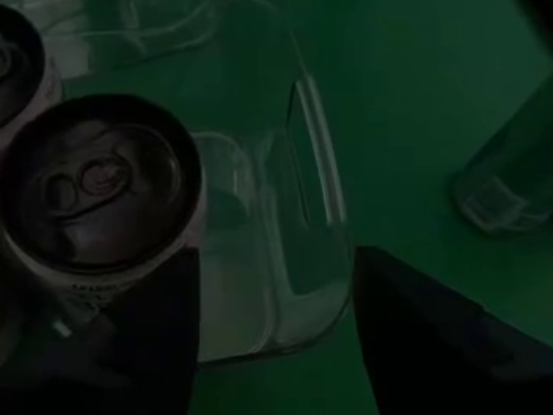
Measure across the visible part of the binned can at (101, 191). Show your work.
Physical size: about 5.5 cm
Edge pixels: (12, 249), (189, 136)
Size in the image = sqrt((189 - 12)^2 + (249 - 136)^2) = 210 px
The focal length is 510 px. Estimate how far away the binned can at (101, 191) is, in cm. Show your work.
Depth = focal length * physical size / size in the image = 510 * 5.5 / 210 = 13.4 cm
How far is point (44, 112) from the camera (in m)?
0.146
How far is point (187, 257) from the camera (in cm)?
9.8
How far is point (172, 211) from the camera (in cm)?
13.4
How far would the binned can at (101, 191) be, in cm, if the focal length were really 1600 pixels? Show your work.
Depth = focal length * physical size / size in the image = 1600 * 5.5 / 210 = 41.9 cm
